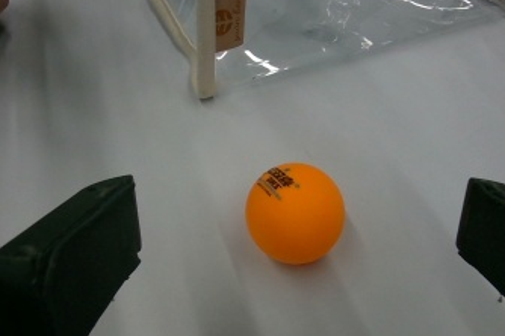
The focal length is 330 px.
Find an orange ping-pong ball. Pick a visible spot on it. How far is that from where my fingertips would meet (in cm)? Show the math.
Where the fingertips would meet: at (296, 187), depth ≈ 11.2 cm
Orange ping-pong ball: at (295, 212), depth ≈ 11.5 cm
Forward = object depth - fingertip depth = 11.5 - 11.2 = 0.3 cm
Right of the fingertips ≈ 0.0 cm
Down from the fingertips ≈ 0.9 cm
Straight-line distance = √(forward² + right² + down²) = √(0.3² + 0.0² + 0.9²) = 0.9 cm
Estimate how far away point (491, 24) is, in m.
0.240
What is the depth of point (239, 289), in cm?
13.6
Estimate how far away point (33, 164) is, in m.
0.164
